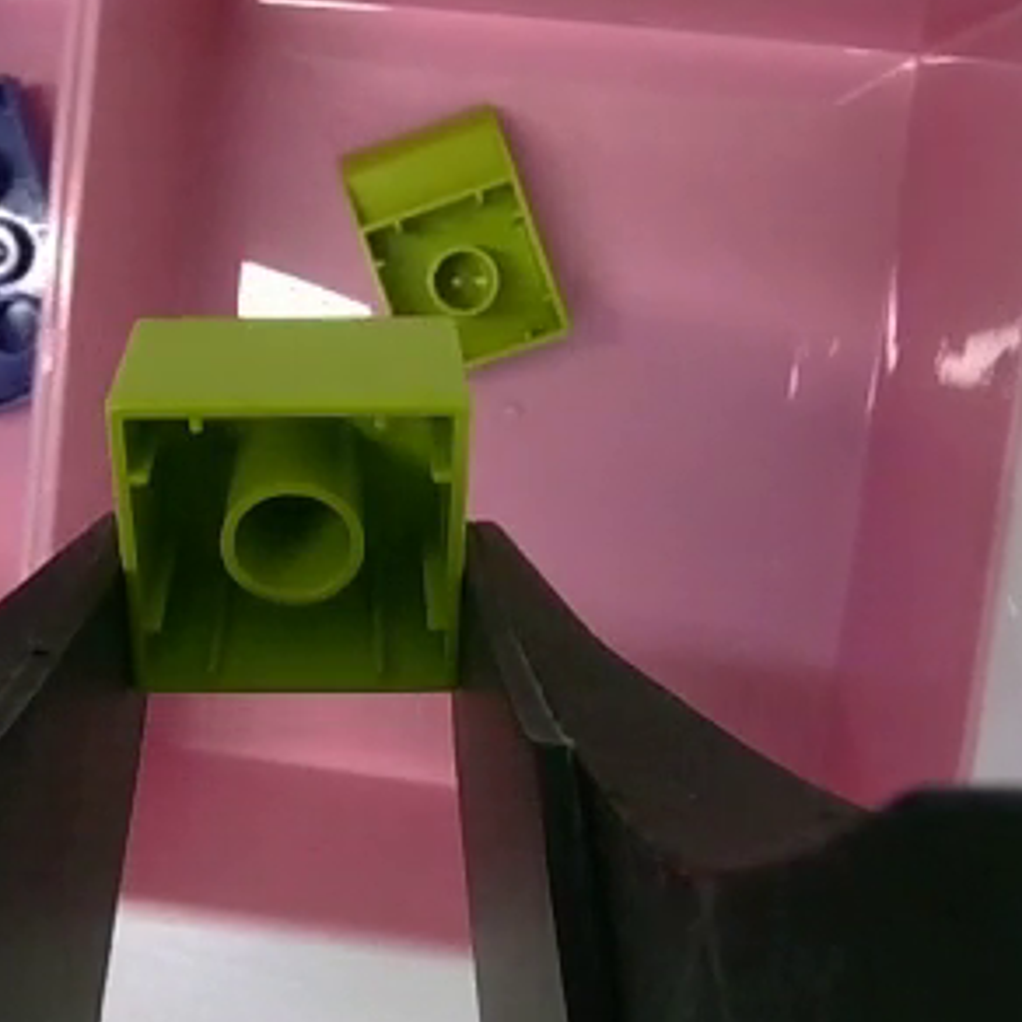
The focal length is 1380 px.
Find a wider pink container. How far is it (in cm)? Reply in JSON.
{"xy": [785, 124], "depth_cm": 27.0}
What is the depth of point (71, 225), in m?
0.216
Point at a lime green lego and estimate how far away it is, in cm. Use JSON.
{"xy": [288, 453], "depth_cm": 12.8}
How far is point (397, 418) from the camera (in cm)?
13.3
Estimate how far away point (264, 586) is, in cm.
12.9
